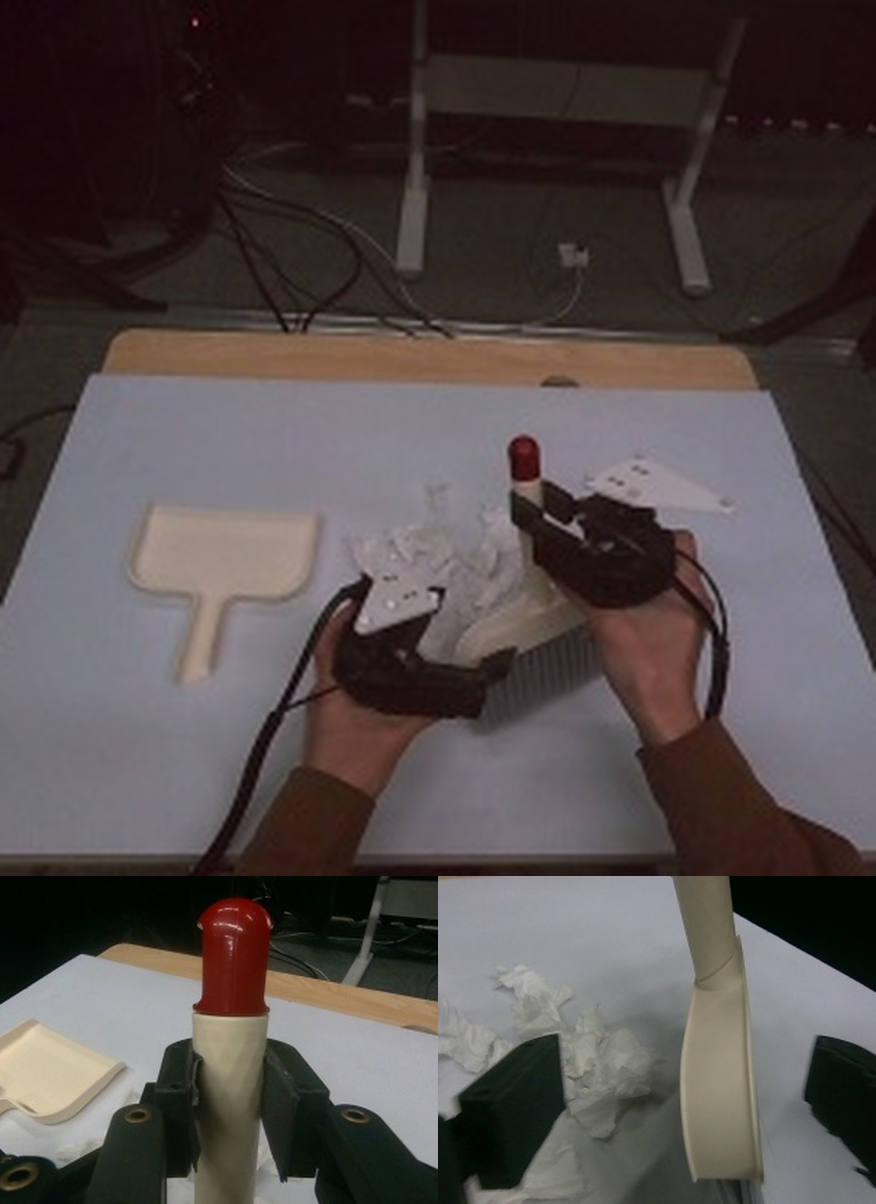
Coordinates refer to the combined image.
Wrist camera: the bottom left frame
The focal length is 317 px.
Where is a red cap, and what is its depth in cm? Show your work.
Location: (234, 956)
Opposite edges: (229, 1016), (236, 899)
Apparent size = √((236 − 229)² + (1016 − 899)²) = 117 px
Real size ≈ 3.1 cm
Distance = focal length × real size ÷ apparent size = 317 × 3.1 ÷ 117 = 8.4 cm
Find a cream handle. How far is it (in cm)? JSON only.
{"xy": [229, 1056], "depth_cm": 8.9}
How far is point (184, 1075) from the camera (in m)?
0.081
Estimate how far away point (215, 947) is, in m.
0.085
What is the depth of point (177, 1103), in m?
0.074
